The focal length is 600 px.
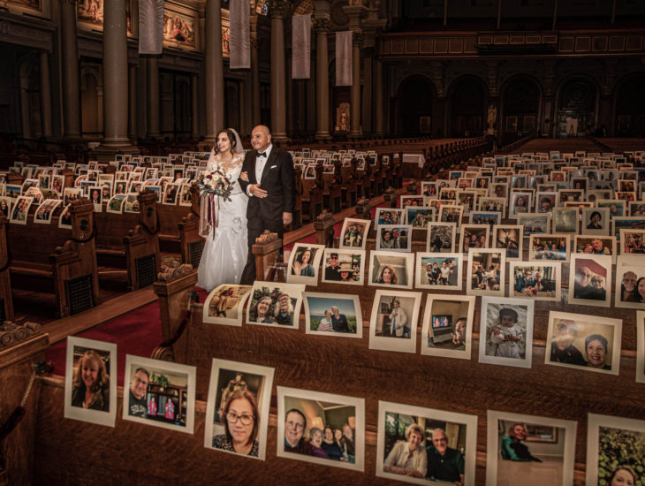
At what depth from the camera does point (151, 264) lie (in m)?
7.43

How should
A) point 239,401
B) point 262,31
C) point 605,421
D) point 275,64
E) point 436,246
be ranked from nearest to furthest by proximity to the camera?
point 605,421
point 239,401
point 436,246
point 275,64
point 262,31

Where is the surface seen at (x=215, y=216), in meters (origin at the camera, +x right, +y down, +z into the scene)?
(-1.20, -0.30, 6.71)

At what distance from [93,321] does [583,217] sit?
4.78 m

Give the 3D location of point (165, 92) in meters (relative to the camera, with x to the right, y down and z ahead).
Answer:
(-7.55, -7.25, 28.95)

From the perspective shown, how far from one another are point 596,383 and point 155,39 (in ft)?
48.6

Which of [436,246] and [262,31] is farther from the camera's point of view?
[262,31]

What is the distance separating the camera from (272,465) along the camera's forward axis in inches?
91.3

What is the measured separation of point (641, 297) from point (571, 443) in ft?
6.11

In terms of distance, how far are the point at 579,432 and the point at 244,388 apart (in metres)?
1.70

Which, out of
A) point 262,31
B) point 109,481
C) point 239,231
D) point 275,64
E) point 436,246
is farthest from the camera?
point 262,31

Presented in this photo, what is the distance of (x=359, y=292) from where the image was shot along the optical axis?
4.36 metres

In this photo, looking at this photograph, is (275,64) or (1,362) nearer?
(1,362)

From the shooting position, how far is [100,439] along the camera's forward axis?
261 cm

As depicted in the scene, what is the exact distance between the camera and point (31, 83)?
22.1 metres

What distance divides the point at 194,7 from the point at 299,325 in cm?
2870

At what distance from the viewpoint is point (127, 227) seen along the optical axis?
777 centimetres

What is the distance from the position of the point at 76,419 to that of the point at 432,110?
37.9 metres

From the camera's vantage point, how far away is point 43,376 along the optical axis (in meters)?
2.71

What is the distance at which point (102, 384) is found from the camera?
250 centimetres

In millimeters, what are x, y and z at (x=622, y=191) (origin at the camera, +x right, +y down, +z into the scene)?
(3762, -648, 7543)

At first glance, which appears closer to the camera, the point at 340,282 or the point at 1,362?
the point at 1,362

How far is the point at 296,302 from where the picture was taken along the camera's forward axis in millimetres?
3129
